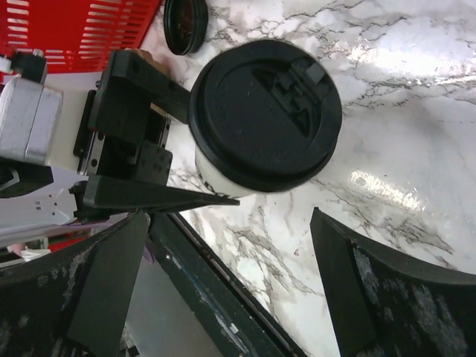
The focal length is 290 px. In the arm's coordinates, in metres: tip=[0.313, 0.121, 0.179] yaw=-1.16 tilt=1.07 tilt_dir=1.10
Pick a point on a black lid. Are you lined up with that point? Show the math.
Black lid: at (265, 109)
Going straight down, the gripper lands at: (375, 184)
Offset right in the picture ~ 0.002 m
Offset up in the picture ~ 0.056 m
Picture right, in the arm's axes = (cos(yaw), sin(yaw)) = (cos(-1.16), sin(-1.16)) = (0.399, -0.917)
Picture up, in the arm's axes = (-sin(yaw), cos(yaw)) = (0.917, 0.399)
Move = offset right * picture right + offset up * picture up = 0.002 * (0.399, -0.917) + 0.056 * (0.917, 0.399) = (0.052, 0.021) m
New position = tip + move = (0.313, 0.121) + (0.052, 0.021) = (0.365, 0.142) m
Distance to move = sqrt(0.052**2 + 0.021**2) = 0.056 m
Lined up (within 0.02 m)? 0.056 >= 0.02, so no
